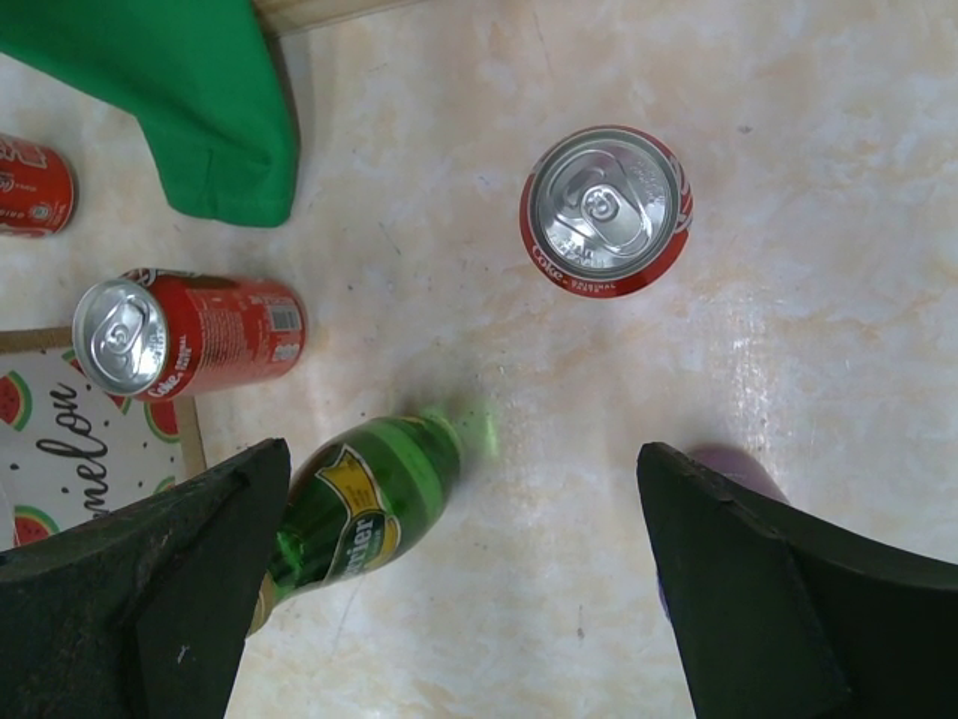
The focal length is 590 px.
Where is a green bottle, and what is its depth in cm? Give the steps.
Position in the image: (352, 510)
Opposite edges: (313, 457), (370, 569)
Size in the image = sqrt((370 - 313)^2 + (569 - 457)^2) = 126 px
Real size ≈ 5.4 cm
Depth = focal length * real size / size in the image = 590 * 5.4 / 126 = 25.3 cm
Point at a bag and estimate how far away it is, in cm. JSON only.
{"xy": [60, 435], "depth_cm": 30.2}
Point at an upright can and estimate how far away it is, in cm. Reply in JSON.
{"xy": [606, 210], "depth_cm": 21.0}
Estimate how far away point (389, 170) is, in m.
0.348
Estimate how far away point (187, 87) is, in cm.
32.4
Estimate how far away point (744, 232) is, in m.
0.304
